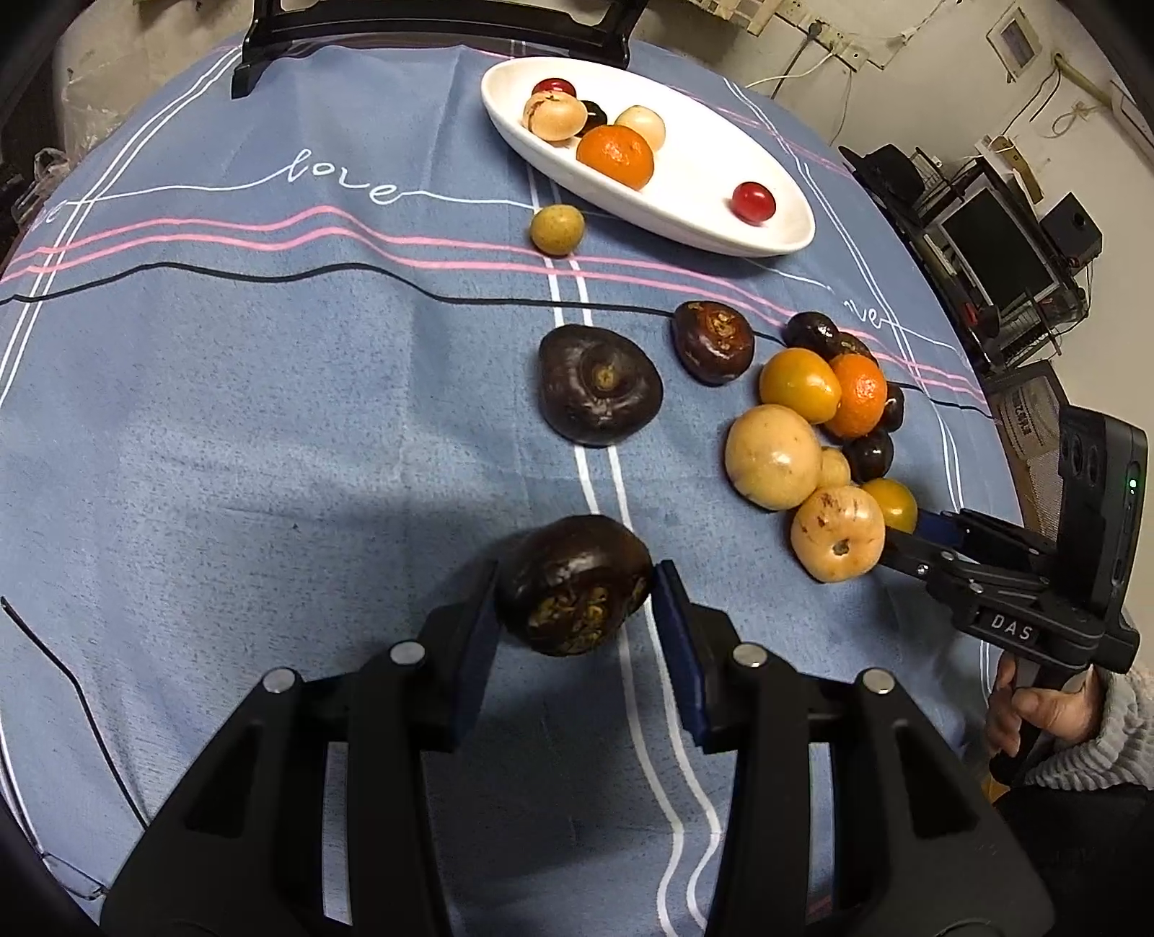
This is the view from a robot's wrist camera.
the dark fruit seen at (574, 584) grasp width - 4.0 cm
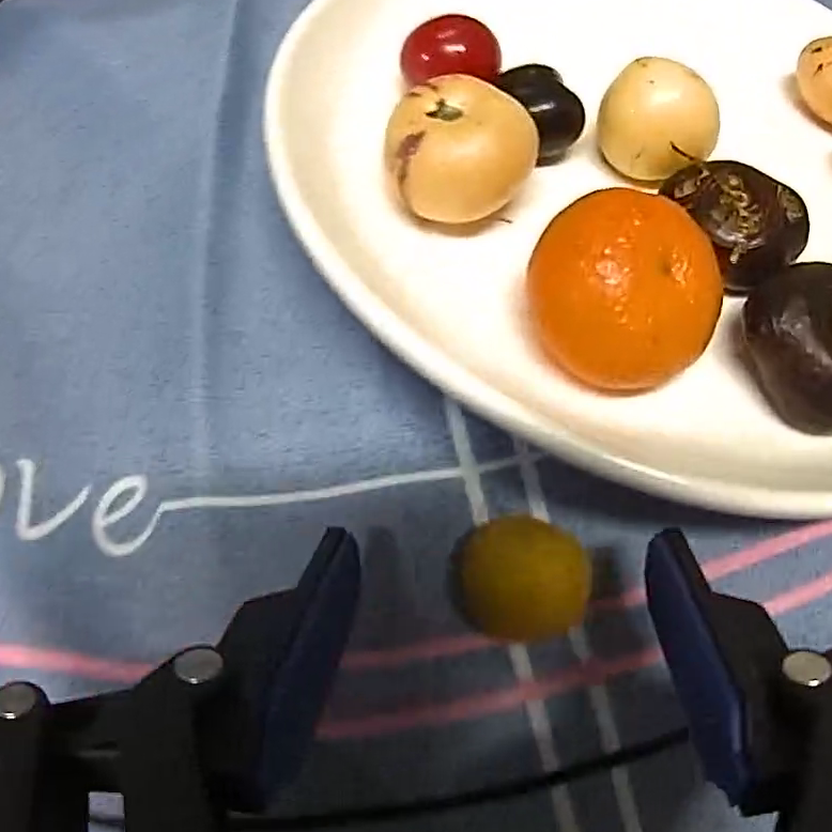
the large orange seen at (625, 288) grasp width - 4.4 cm
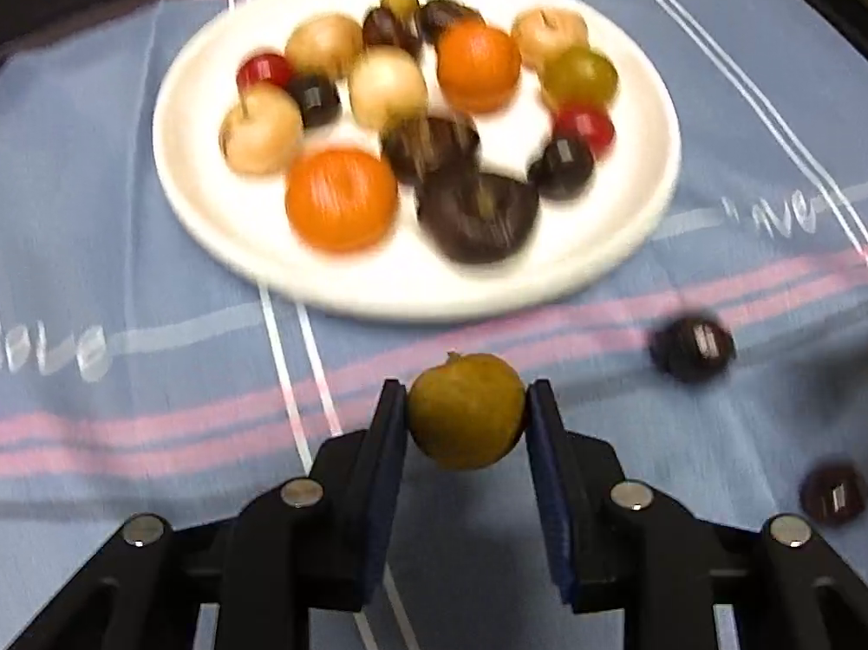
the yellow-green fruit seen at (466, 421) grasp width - 2.6 cm
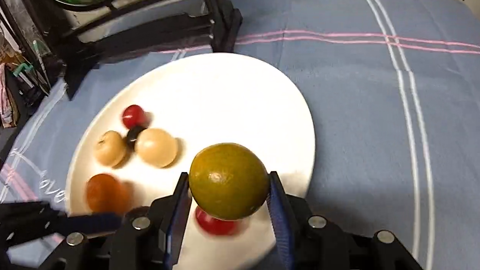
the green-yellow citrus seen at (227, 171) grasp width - 3.6 cm
